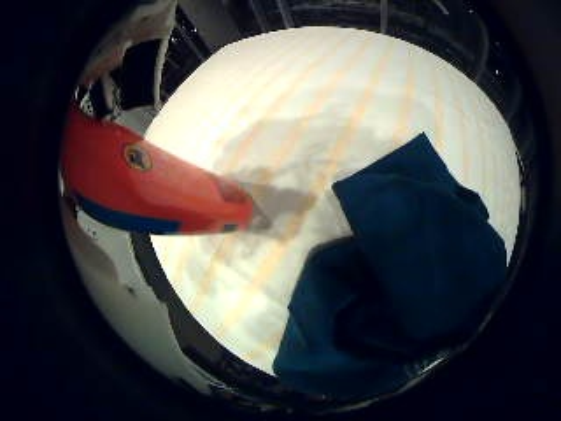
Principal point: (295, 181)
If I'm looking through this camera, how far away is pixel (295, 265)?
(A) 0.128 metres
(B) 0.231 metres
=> A
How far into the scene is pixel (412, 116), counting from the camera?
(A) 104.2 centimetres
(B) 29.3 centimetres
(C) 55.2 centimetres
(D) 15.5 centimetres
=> D
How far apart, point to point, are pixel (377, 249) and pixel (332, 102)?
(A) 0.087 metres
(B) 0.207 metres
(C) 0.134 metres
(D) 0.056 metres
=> B
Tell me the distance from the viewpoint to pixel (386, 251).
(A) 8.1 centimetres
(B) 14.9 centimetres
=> A
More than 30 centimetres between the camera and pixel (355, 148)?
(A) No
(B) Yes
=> A
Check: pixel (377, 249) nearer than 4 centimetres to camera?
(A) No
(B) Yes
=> A
